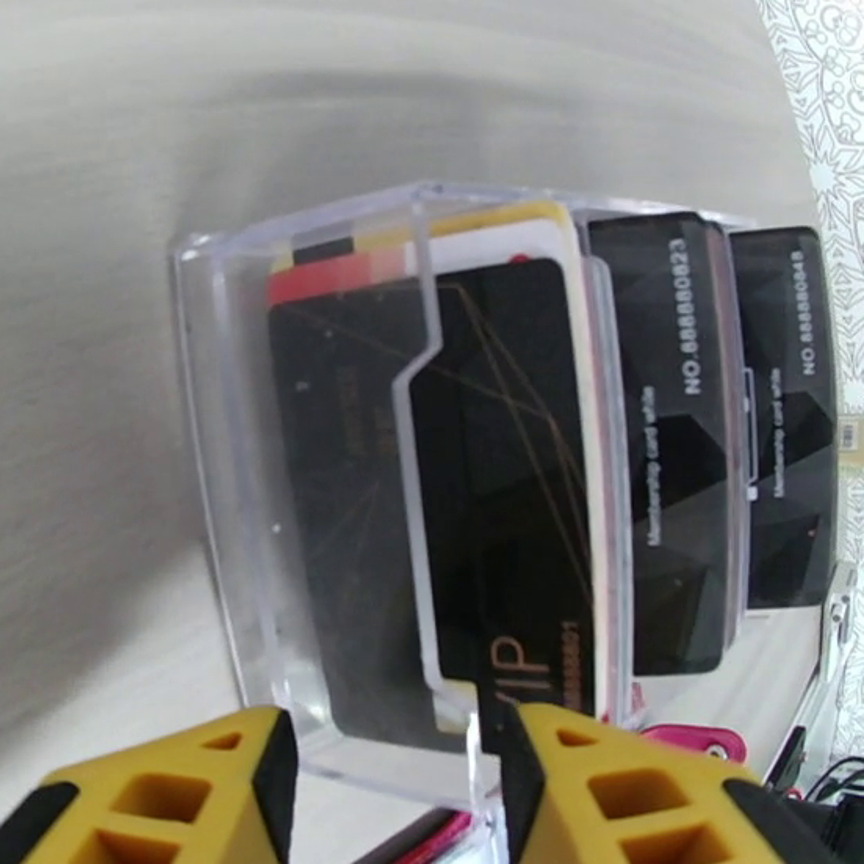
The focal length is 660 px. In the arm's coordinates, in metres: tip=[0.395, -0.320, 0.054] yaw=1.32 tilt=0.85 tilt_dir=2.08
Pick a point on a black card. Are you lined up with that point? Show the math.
Black card: at (780, 277)
Going straight down, the gripper lands at: (256, 688)
Offset right in the image ≈ 0.082 m
Offset up in the image ≈ 0.085 m
Image right, in the arm's axes = (cos(yaw), sin(yaw)) = (cos(1.32), sin(1.32)) = (0.248, 0.969)
Image up, in the arm's axes = (-sin(yaw), cos(yaw)) = (-0.969, 0.248)
Move = offset right * image right + offset up * image up = 0.082 * (0.248, 0.969) + 0.085 * (-0.969, 0.248) = (-0.062, 0.101) m
Target = tip + move = (0.395, -0.320) + (-0.062, 0.101) = (0.333, -0.219) m
Distance to move = sqrt((-0.062)^2 + 0.101^2) = 0.119 m
Lined up (within 0.02 m)? 0.119 >= 0.02, so no
